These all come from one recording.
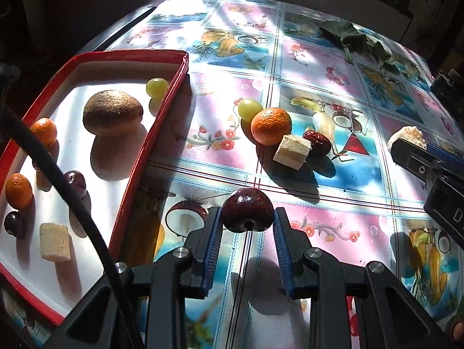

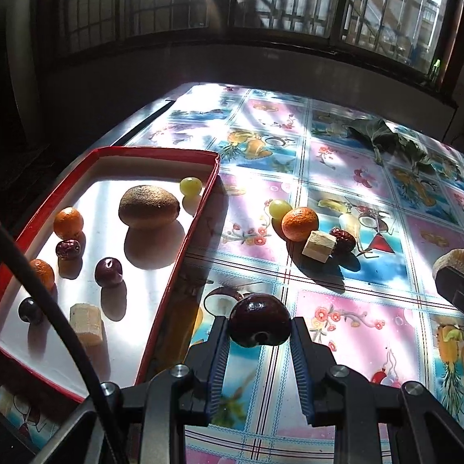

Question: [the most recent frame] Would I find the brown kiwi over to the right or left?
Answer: left

